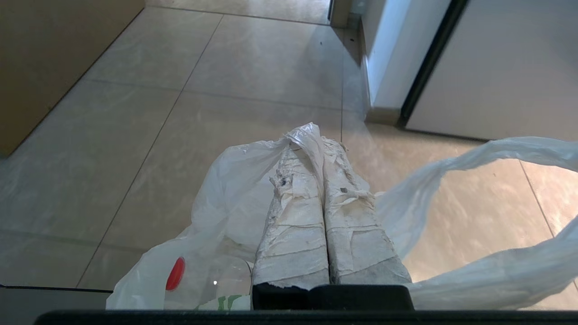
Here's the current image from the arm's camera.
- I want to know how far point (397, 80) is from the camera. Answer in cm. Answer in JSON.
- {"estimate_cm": 91.7}
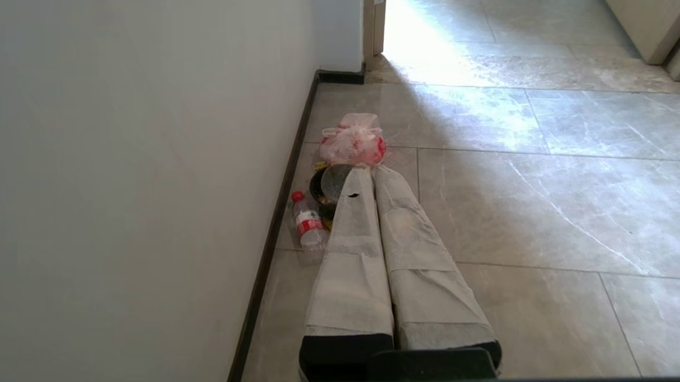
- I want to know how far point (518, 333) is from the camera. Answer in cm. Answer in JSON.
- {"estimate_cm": 74.2}
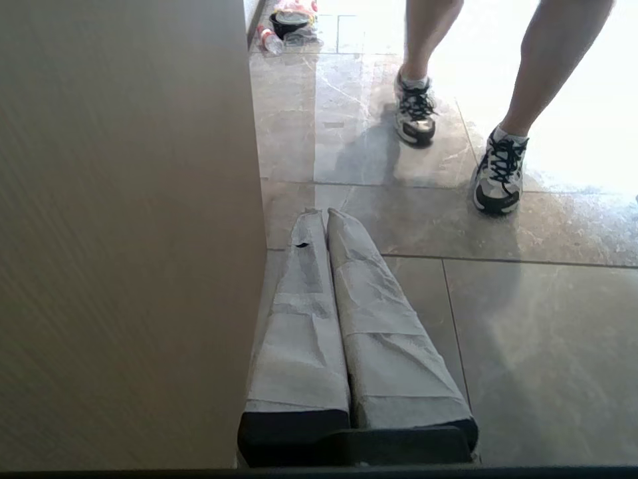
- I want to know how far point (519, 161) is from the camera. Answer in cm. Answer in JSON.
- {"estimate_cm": 111.7}
